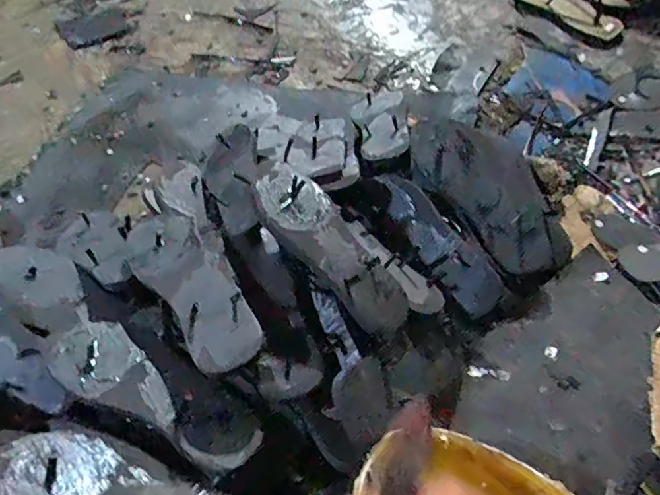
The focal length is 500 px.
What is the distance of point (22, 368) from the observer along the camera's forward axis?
0.526 meters

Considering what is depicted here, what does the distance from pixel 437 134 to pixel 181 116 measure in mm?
490

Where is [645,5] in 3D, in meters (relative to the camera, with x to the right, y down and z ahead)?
(0.630, -0.483, 1.004)

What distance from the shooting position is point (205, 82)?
0.994 meters

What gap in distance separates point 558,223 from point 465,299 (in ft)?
0.627

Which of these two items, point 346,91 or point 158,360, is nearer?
point 158,360

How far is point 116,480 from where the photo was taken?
0.432 metres

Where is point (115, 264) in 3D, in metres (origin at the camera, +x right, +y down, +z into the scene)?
(-0.242, 0.020, 0.568)

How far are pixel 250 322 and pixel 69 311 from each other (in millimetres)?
237

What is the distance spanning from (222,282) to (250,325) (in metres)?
0.058

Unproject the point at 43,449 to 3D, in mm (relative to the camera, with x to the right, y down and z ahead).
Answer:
(-248, 175, 434)

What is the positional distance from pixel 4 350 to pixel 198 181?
292mm

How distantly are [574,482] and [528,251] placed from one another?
27.1 centimetres

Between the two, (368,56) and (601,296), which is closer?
(601,296)

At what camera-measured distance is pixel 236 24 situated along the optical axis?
44.31 inches

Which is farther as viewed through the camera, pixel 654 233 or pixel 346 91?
pixel 346 91

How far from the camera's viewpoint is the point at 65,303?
586 mm

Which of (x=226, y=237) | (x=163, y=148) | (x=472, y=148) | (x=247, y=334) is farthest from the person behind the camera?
(x=163, y=148)

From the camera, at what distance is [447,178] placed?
669 millimetres

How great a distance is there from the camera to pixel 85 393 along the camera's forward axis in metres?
0.482

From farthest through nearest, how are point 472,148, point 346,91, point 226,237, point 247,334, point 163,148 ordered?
point 346,91 > point 163,148 > point 472,148 > point 226,237 > point 247,334

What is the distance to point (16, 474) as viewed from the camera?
406mm

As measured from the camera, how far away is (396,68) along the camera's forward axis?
98.3 cm
